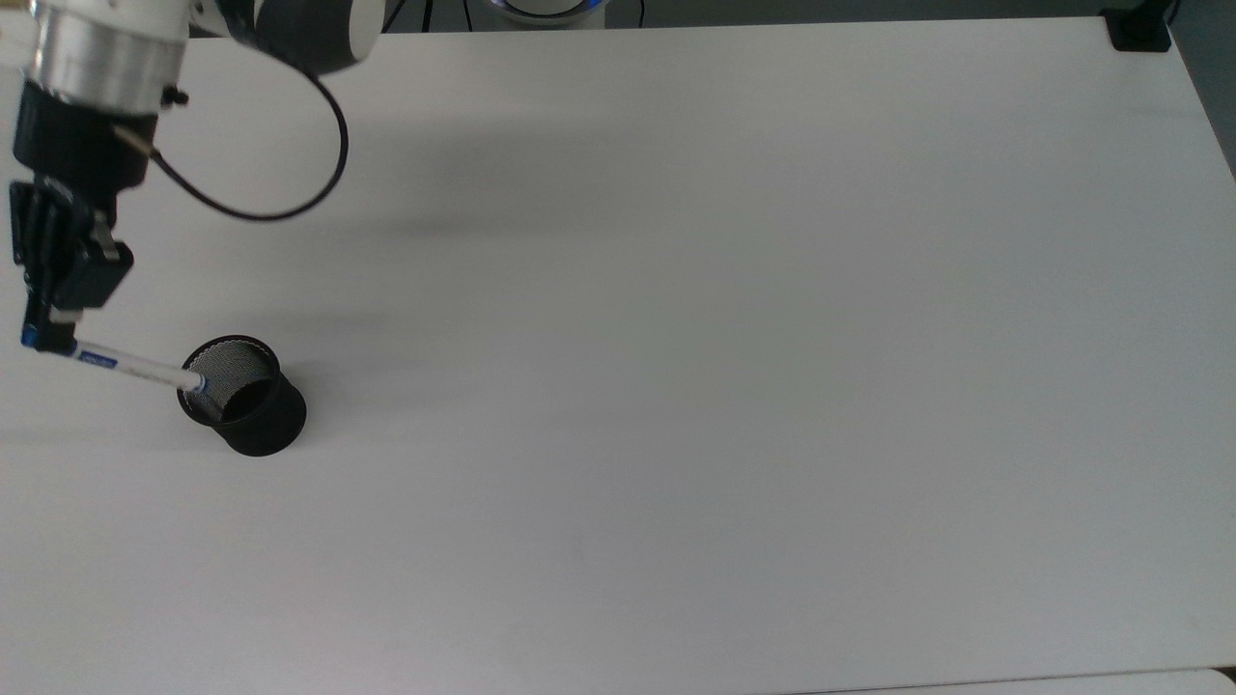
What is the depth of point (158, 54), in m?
0.52
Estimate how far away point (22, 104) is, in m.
0.52
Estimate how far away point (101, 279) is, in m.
0.55
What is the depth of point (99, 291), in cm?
55.3
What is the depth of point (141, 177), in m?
0.56
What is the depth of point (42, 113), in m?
0.51
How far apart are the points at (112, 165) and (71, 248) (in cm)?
6.2
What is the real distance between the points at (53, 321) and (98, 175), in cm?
10.9
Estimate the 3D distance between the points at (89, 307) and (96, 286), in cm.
2.8
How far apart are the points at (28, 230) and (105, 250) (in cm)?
7.7
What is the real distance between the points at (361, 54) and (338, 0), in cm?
4.9
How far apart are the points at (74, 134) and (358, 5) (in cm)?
19.3
